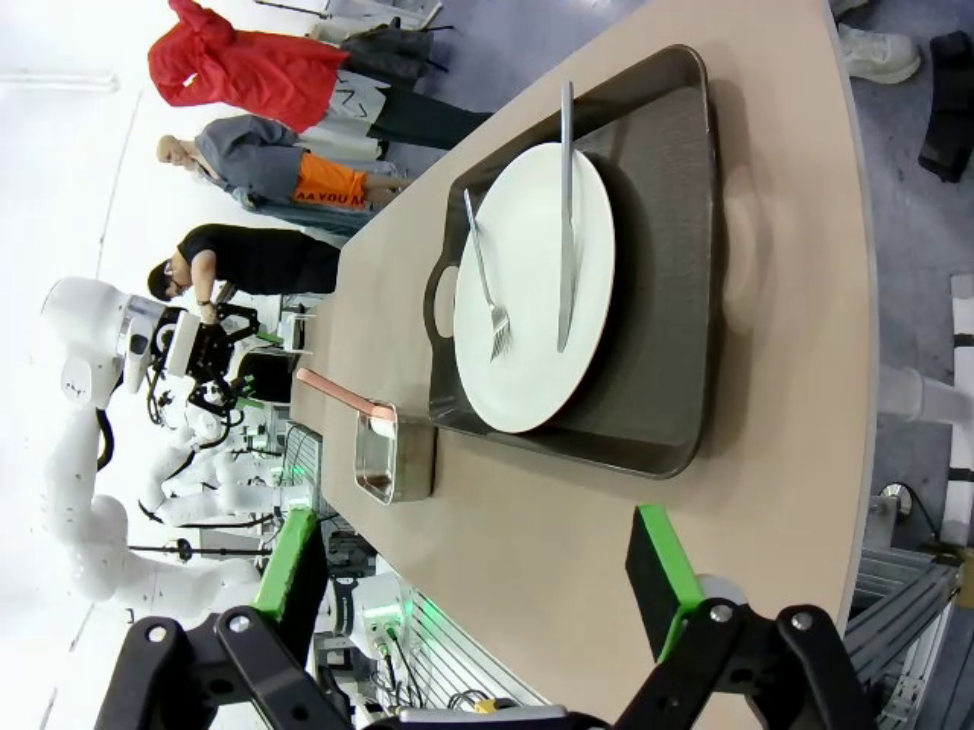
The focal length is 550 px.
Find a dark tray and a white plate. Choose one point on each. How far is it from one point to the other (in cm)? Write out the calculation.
Dark tray: at (633, 417), depth ≈ 37.6 cm
White plate: at (515, 391), depth ≈ 48.2 cm
Difference in the image plane ≈ 8.0 cm
Depth difference = 48.2 - 37.6 = 10.6 cm
Total distance = √(difference in the image plane² + depth difference²) = √(8.0² + 10.6²) = 13.3 cm
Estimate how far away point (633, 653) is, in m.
0.344
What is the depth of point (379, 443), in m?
0.801
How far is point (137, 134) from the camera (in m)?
3.973
